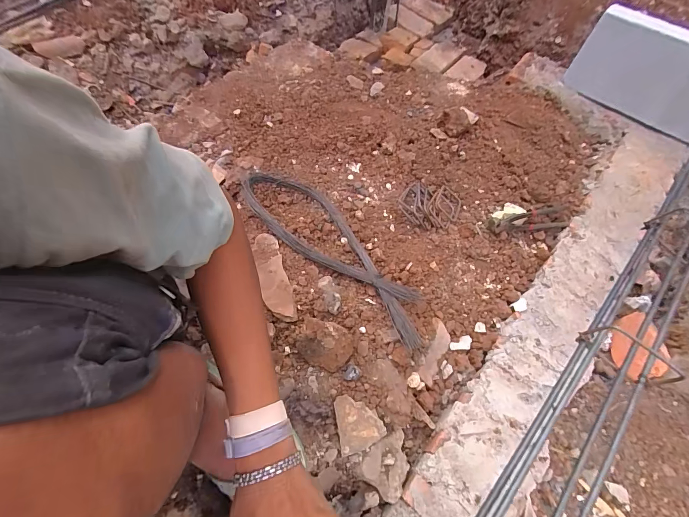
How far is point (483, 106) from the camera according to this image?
100.8 cm

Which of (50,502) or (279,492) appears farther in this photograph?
(279,492)

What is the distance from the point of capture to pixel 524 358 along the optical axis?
63.2cm

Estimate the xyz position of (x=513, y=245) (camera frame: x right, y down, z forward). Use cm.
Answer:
(38.5, -2.9, 76.4)

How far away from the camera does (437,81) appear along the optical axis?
1.091 metres

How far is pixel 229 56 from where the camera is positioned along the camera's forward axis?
41.44 inches

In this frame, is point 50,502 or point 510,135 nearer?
point 50,502

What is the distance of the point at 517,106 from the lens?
1.038 metres

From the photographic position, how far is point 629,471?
20.68 inches

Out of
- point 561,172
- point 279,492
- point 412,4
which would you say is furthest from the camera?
point 412,4

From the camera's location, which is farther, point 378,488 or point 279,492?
point 378,488

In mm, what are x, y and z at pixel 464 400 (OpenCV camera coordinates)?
(214, 252, 598)

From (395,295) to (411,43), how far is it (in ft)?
4.289

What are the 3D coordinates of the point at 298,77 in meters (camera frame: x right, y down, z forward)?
(-0.134, -0.524, 0.972)

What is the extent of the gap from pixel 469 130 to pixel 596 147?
47.0 cm

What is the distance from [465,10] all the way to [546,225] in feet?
4.377

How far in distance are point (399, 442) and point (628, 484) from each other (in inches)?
13.96

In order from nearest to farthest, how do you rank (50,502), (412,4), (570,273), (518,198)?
(50,502) < (570,273) < (518,198) < (412,4)

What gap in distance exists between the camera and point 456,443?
55.3 centimetres

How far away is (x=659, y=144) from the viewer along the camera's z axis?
100.6cm

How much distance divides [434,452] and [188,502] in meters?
0.377

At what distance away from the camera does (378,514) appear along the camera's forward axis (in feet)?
1.714

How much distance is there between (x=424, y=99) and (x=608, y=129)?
61.0 cm
